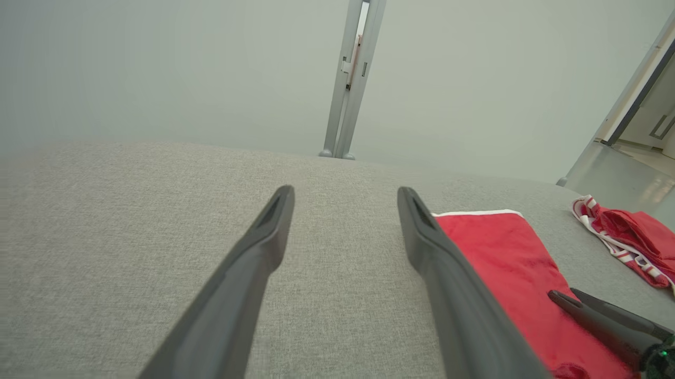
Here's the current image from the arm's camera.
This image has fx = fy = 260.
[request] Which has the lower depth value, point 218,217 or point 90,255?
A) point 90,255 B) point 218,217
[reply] A
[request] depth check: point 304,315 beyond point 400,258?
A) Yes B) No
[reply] B
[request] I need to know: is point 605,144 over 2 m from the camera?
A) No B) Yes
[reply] B
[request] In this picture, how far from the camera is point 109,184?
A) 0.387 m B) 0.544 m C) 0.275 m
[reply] C
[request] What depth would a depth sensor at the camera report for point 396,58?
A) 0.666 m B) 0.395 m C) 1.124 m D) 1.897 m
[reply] A
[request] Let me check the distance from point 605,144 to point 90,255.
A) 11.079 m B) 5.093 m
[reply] B
